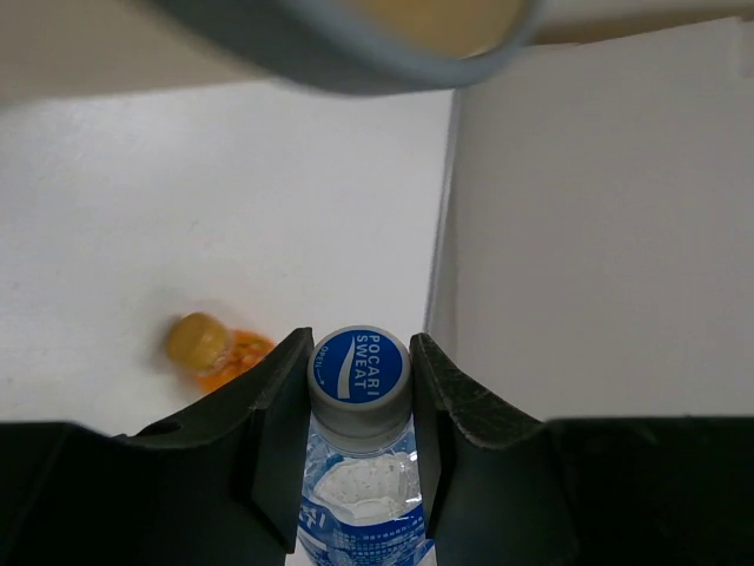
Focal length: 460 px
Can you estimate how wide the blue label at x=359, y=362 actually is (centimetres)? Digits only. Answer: 2.4
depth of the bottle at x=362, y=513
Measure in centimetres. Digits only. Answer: 14.1
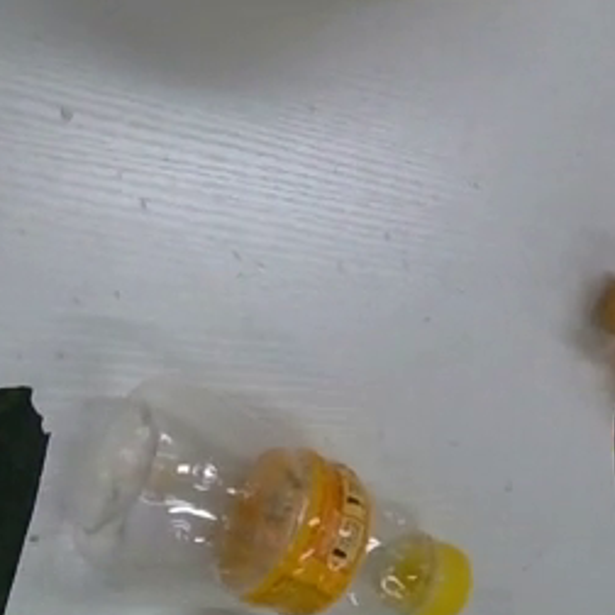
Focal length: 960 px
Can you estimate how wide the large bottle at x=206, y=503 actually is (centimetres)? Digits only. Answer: 5.7
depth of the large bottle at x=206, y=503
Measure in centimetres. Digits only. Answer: 34.6
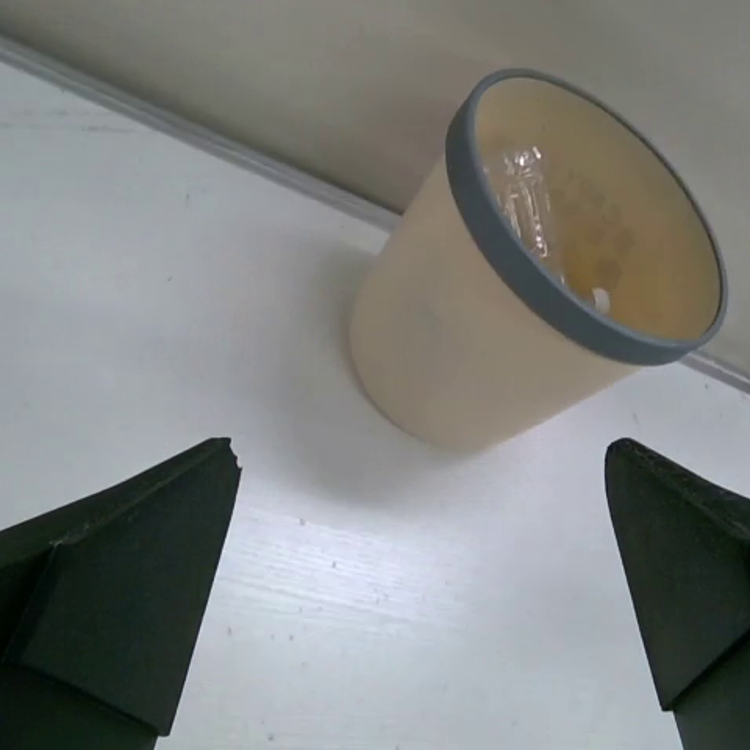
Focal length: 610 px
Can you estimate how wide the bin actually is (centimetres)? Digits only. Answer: 21.7
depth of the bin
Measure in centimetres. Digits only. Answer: 41.7
